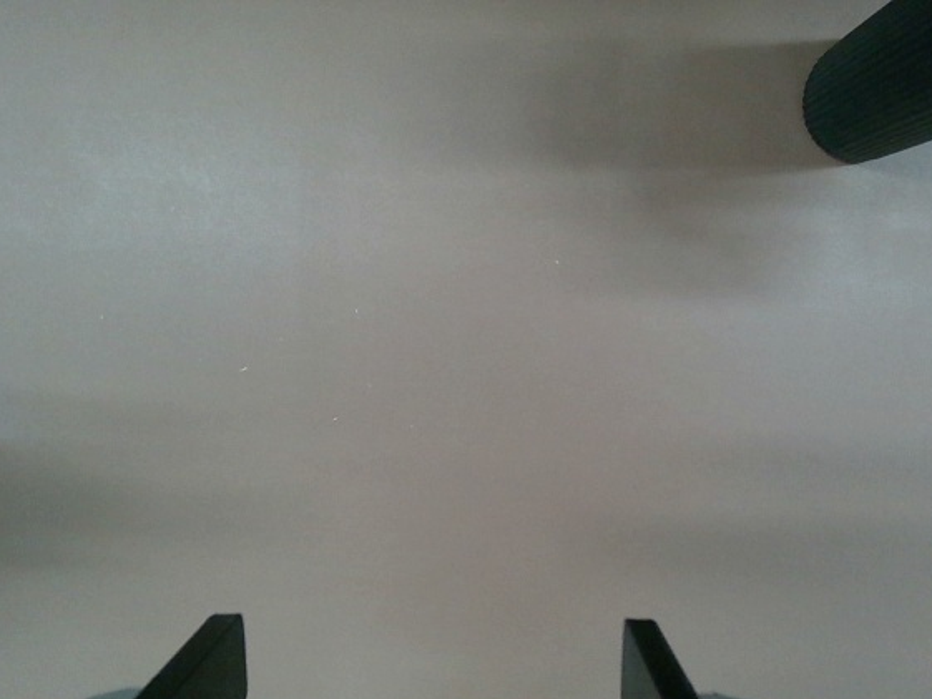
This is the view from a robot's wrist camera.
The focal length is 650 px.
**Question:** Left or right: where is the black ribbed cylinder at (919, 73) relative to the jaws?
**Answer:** Right

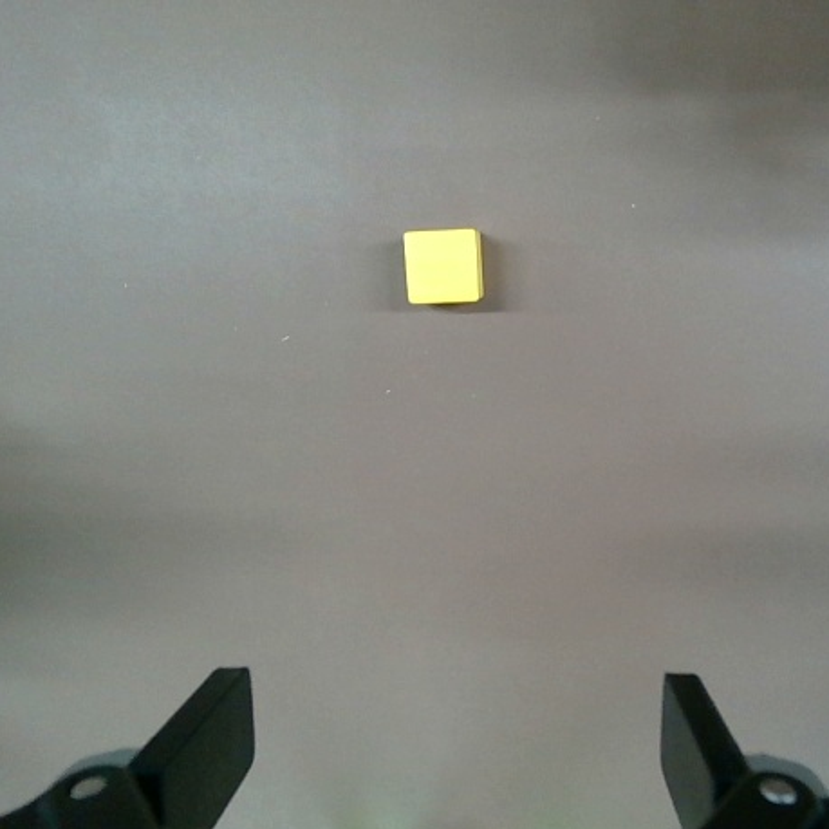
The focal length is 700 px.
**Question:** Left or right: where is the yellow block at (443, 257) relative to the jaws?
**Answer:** Left

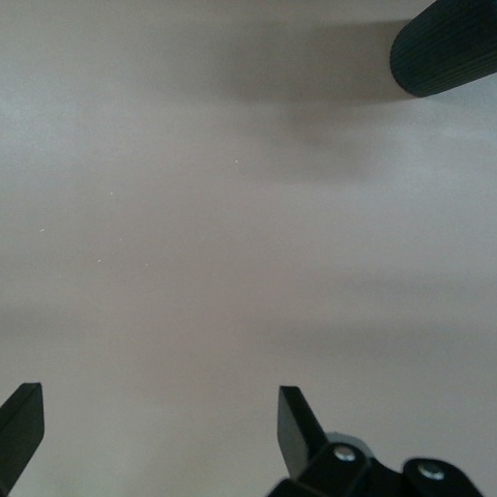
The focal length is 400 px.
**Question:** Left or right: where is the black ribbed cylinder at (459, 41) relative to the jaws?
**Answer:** Right

